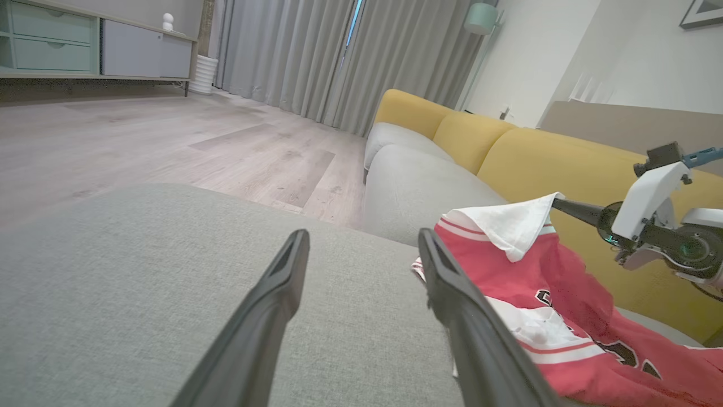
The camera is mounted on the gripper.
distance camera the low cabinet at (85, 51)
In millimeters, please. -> 1436 millimeters
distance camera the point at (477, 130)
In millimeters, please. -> 1787 millimeters
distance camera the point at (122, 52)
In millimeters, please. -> 1659 millimeters
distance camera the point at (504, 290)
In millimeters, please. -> 330 millimeters
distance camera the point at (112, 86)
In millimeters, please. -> 2012 millimeters
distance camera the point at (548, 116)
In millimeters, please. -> 1650 millimeters
